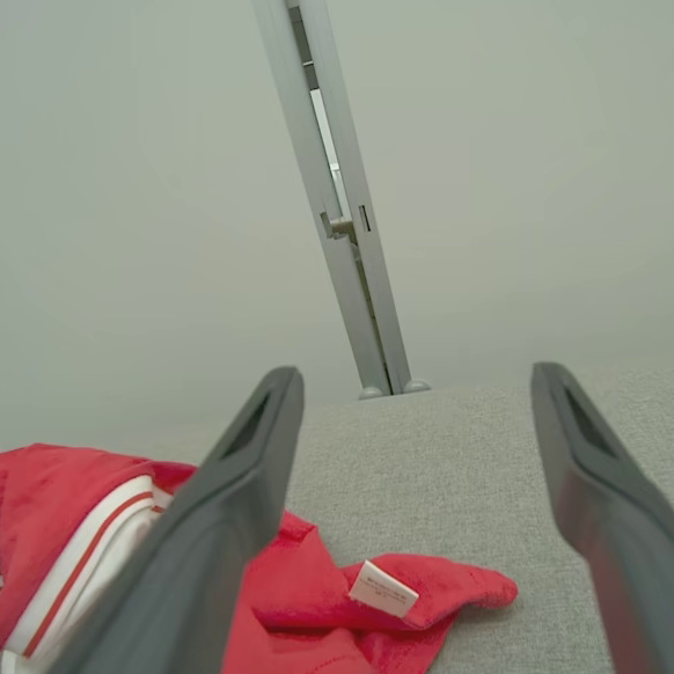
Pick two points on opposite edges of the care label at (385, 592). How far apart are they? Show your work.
Real span ~ 2.7 cm
Edge pixels: (356, 578), (412, 606)
Span in the image = sqrt((412 - 356)**2 + (606 - 578)**2) = 63 px
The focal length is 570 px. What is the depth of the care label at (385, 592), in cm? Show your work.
Distance from the camera = focal length * real span / span in the image = 570 * 2.7 / 63 = 24.4 cm
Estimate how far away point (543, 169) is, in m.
0.71
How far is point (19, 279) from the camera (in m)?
0.86
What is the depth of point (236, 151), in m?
0.75
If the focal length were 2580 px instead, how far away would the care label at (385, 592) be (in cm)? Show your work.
Distance from the camera = focal length * real span / span in the image = 2580 * 2.7 / 63 = 110.6 cm
